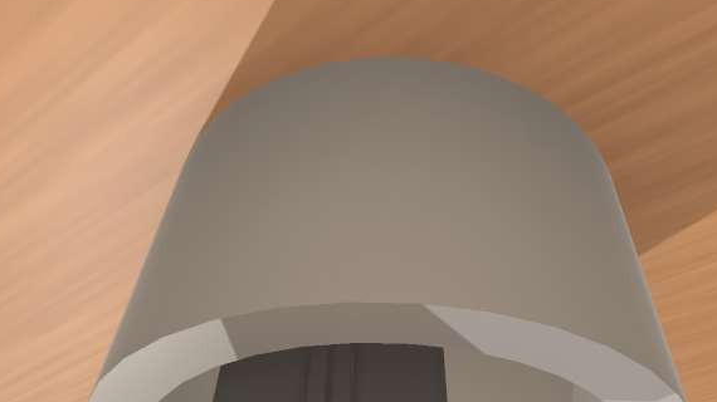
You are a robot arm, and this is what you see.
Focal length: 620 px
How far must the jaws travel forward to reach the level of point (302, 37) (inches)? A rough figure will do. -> ~1 in
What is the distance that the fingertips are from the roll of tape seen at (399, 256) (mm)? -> ~37 mm
